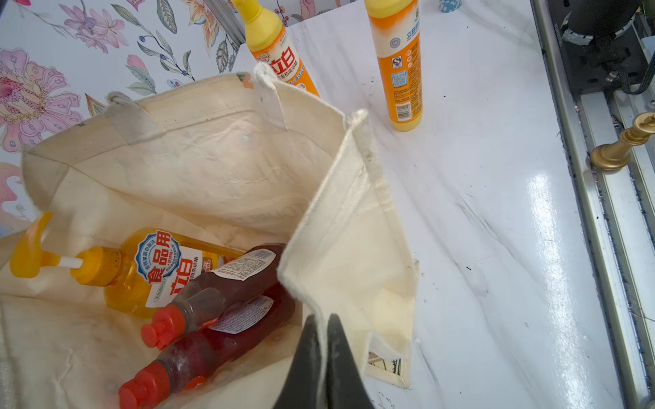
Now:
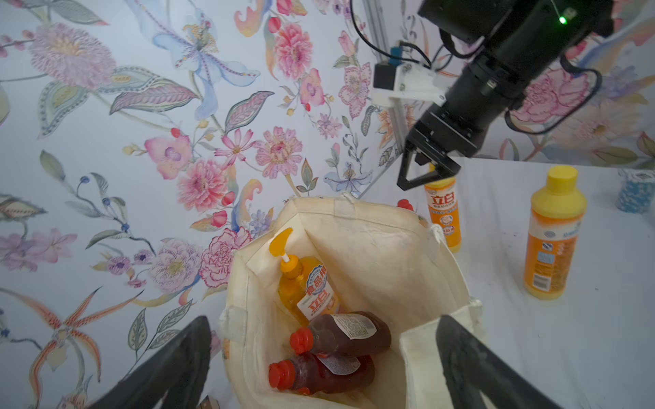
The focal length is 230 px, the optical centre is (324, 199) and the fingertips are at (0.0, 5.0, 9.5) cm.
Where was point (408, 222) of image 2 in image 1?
[232, 97]
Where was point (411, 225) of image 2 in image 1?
[239, 100]
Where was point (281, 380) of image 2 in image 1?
[143, 400]
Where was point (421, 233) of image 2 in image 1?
[255, 103]
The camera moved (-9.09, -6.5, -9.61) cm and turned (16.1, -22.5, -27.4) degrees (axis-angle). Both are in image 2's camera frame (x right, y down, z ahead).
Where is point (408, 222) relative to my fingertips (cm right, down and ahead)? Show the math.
Same point in image 1: (232, 97)
Lens distortion: small
Corrected for the turn = (232, 97) rotated by (-16.1, 22.5, 27.4) degrees = (363, 162)
Disparity in y = 162 − 222 = -60 px
Pixels from centre = 162 − 199 = -37 px
Depth = (focal length × move down − pixels from centre × move ahead) / disparity = (230 × (-6.5) − (-37) × (-9.61)) / (-60) = (-1495 − 355.57) / (-60) = -1850.57 / (-60) = 30.8 cm
Right of the camera ≈ 11.3 cm
Down from the camera ≈ 2.9 cm
From the fingertips = (right, down, depth) − fingertips = (11.3, 2.9, 30.8) − (0.0, 5.0, 9.5) = (11.3, -2.1, 21.3) cm
Would closing now pinch that exact spot? no
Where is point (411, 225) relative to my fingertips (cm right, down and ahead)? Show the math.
Same point in image 1: (239, 100)
Lens distortion: small
Corrected for the turn = (239, 100) rotated by (-16.1, 22.5, 27.4) degrees = (367, 166)
Disparity in y = 166 − 225 = -59 px
Pixels from centre = 166 − 199 = -33 px
Depth = (focal length × move down − pixels from centre × move ahead) / disparity = (230 × (-6.5) − (-33) × (-9.61)) / (-59) = (-1495 − 317.13) / (-59) = -1812.13 / (-59) = 30.7 cm
Right of the camera ≈ 11.7 cm
Down from the camera ≈ 3.3 cm
From the fingertips = (right, down, depth) − fingertips = (11.7, 3.3, 30.7) − (0.0, 5.0, 9.5) = (11.7, -1.7, 21.2) cm
Would closing now pinch that exact spot? no
